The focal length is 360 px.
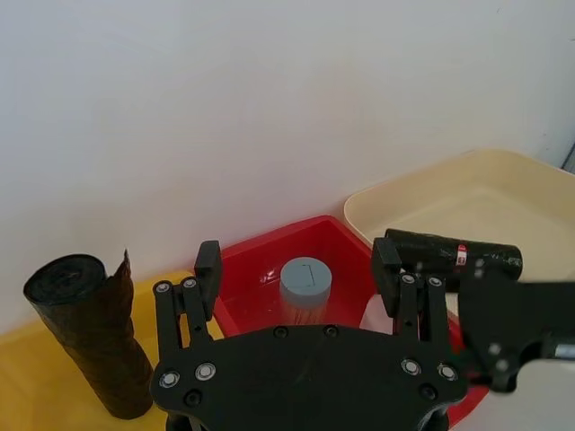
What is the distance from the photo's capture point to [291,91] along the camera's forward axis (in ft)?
1.143

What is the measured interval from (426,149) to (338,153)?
0.172 meters

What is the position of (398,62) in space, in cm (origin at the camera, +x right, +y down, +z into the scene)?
(12.8, -17.7, 40.3)

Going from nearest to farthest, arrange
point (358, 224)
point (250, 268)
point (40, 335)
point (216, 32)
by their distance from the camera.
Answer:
point (216, 32)
point (40, 335)
point (250, 268)
point (358, 224)

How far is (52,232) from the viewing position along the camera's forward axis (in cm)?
29.6

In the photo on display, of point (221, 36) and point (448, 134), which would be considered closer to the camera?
point (221, 36)

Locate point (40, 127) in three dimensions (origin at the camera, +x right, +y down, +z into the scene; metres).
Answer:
(-0.177, -0.064, 0.252)

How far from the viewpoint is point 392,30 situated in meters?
0.374

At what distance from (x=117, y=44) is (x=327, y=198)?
0.958ft

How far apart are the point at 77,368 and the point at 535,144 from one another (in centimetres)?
85.7

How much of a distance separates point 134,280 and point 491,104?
1.857 ft

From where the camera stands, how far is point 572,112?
730mm

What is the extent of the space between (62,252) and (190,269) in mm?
129

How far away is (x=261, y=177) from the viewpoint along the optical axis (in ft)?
1.265

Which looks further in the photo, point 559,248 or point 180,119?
point 559,248

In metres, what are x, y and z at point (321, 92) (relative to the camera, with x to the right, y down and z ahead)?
(0.036, -0.130, 0.368)

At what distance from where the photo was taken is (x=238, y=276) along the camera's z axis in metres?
0.414

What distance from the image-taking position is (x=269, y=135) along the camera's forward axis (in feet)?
1.189

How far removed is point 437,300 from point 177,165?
0.260 metres

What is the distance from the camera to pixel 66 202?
289 mm

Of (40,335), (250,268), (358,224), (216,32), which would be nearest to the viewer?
(216,32)

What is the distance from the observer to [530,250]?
1.686ft
